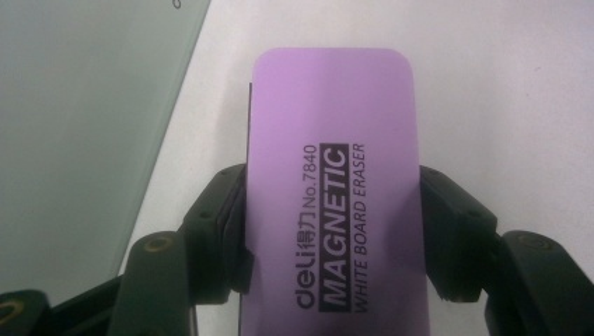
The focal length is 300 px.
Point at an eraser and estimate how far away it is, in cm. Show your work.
Pixel: (332, 195)
Edge pixels: (247, 192), (419, 192)
Apparent size = 419 - 247 = 172 px
Actual size ~ 4.4 cm
Depth = focal length * actual size / apparent size = 300 * 4.4 / 172 = 7.7 cm
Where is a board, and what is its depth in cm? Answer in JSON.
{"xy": [76, 126], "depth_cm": 9.1}
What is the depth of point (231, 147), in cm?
11.9
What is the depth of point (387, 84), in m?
0.082
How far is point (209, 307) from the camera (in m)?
0.098
